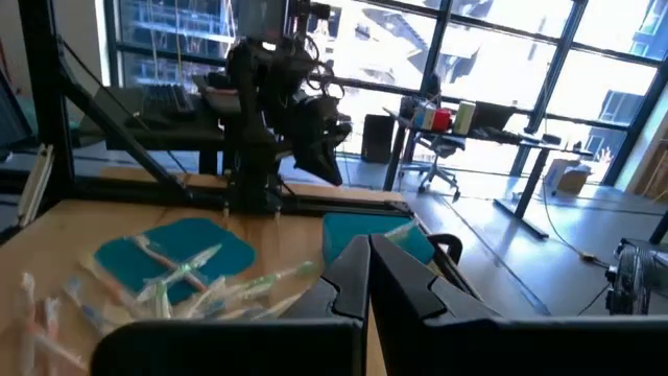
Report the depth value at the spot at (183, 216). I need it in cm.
66.8
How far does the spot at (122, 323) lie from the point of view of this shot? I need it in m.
0.395
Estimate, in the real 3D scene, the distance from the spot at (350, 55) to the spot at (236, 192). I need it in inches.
126.3
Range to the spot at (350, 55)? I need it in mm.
3594
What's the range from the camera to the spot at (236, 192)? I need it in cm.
73.5
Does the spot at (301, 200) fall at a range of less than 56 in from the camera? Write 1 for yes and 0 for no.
1
